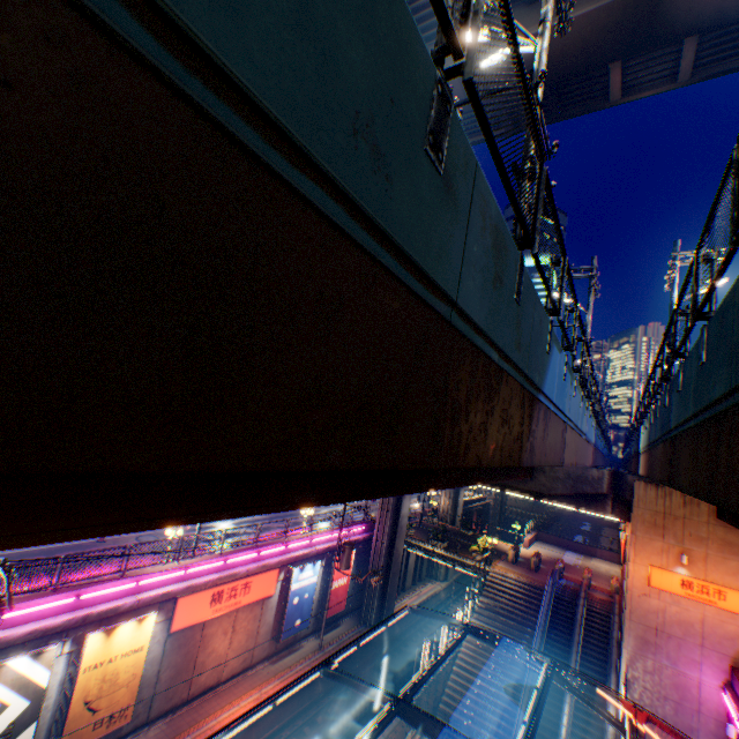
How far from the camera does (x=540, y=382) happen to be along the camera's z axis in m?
6.17

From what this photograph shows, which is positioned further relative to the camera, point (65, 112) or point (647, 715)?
point (647, 715)

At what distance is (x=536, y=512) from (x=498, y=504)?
575 cm

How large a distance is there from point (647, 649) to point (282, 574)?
68.4ft

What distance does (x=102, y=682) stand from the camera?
1491 cm

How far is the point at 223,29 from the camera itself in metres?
1.17

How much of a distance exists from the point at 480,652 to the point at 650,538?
12426 millimetres

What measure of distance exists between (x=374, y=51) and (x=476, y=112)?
4.01ft

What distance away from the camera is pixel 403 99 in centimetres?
207

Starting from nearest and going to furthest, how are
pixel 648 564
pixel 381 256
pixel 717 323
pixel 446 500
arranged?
pixel 381 256
pixel 717 323
pixel 648 564
pixel 446 500

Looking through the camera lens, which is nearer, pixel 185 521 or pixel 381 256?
pixel 381 256

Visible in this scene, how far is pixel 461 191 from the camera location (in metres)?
2.83

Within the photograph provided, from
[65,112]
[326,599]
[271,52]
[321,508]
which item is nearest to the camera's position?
[65,112]

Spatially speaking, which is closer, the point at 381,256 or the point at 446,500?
the point at 381,256

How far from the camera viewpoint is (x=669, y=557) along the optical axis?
20.0 m

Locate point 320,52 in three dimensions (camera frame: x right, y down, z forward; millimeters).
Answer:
(-202, -1303, 1520)

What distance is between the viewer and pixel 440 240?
2.59m

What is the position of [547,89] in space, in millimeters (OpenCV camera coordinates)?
(7446, -11687, 15422)

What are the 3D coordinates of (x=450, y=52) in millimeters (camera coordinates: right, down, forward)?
(512, -1995, 2326)

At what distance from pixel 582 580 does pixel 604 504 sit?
24.3ft

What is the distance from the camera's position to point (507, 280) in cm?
407

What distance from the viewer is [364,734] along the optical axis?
1041cm

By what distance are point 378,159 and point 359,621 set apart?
34728 millimetres
